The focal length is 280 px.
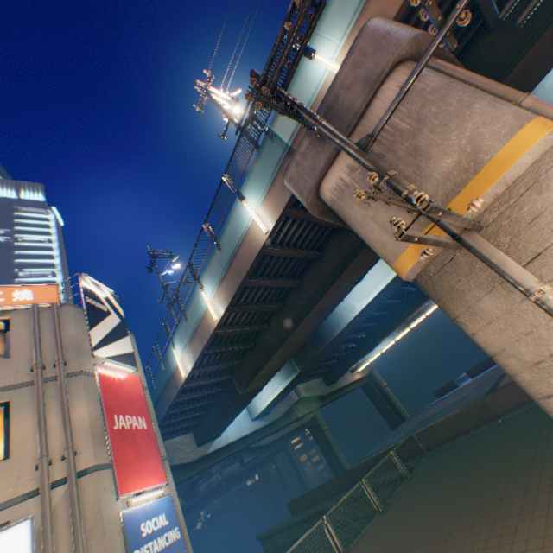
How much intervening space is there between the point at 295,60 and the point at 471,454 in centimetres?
1368

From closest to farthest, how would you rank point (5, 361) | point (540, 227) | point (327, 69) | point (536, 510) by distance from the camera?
1. point (540, 227)
2. point (536, 510)
3. point (327, 69)
4. point (5, 361)

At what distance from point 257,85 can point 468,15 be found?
10.6 feet

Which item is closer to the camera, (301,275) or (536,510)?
(536,510)

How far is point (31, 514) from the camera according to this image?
21.6 ft

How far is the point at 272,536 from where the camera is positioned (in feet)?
75.6

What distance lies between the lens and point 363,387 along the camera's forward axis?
134ft

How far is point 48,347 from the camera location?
9.30m

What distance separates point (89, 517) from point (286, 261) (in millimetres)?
9867

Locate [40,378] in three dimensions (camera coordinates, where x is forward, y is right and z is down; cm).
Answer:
(827, -707, 304)

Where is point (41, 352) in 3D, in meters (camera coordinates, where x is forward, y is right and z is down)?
(8.77, -7.46, 2.42)

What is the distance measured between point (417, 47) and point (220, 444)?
26.5 metres

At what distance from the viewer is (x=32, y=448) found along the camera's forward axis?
7.39m

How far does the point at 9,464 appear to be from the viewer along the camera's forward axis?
6996mm

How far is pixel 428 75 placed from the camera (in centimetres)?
529

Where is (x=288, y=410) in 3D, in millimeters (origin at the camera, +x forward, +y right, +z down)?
(29906, 1262, 14533)

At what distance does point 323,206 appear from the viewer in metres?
7.69

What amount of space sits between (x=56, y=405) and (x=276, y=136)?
35.7ft

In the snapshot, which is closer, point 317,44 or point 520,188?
point 520,188

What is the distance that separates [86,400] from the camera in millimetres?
8750

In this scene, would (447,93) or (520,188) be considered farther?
(447,93)

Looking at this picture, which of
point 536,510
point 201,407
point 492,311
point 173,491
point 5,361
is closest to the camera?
point 492,311

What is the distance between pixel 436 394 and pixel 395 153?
122 feet
